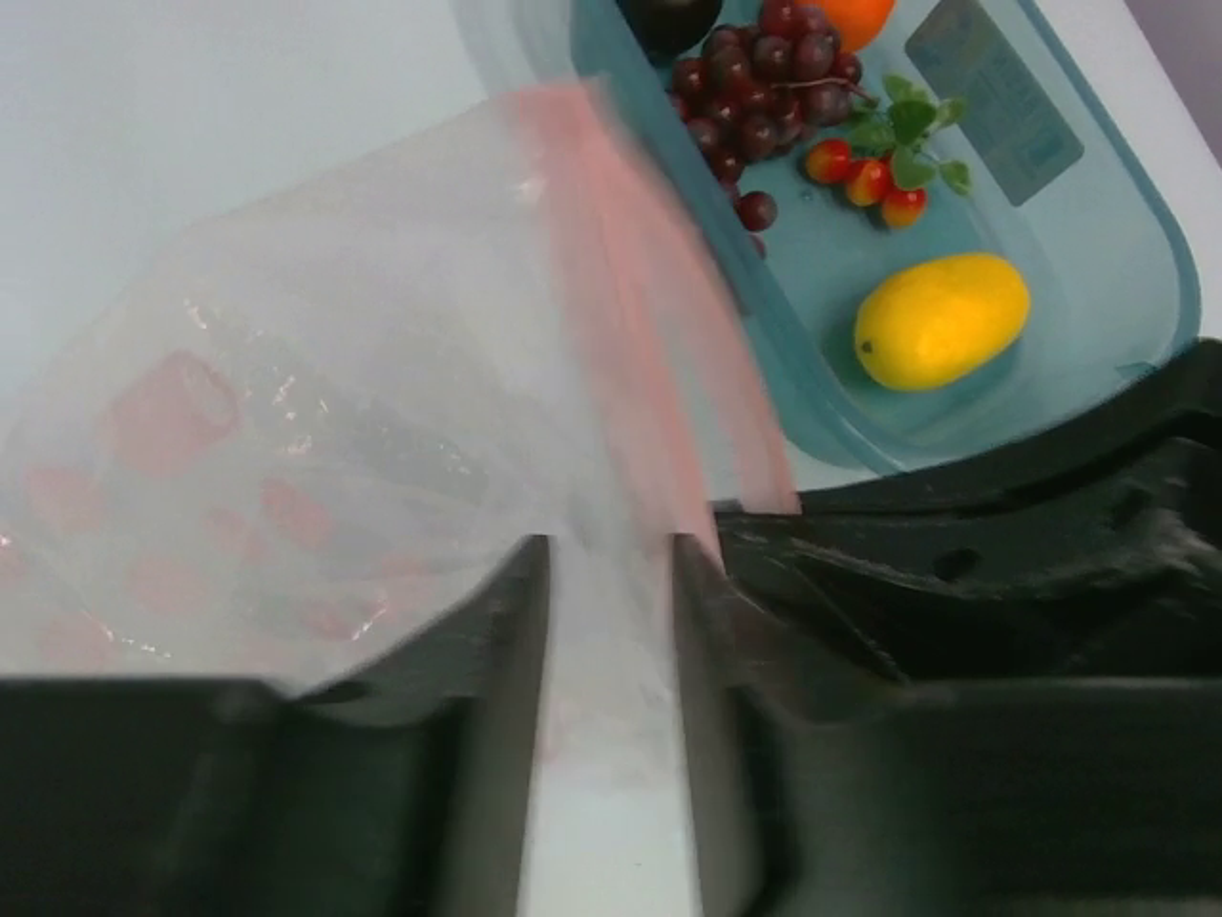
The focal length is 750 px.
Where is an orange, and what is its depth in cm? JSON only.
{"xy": [860, 37], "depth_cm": 43.4}
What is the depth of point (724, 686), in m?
0.078
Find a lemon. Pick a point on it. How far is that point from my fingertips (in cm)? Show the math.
Where the fingertips would meet: pixel (603, 549), depth: about 14.9 cm
Lemon: pixel (940, 316), depth: about 36.2 cm
Ahead = object depth - fingertip depth = 36.2 - 14.9 = 21.3 cm
Right of the fingertips: about 16.2 cm
Down from the fingertips: about -8.8 cm
Total distance = sqrt(ahead^2 + right^2 + down^2) = sqrt(21.3^2 + 16.2^2 + (-8.8)^2) = 28.2 cm
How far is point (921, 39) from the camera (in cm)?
45.0
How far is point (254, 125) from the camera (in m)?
0.350
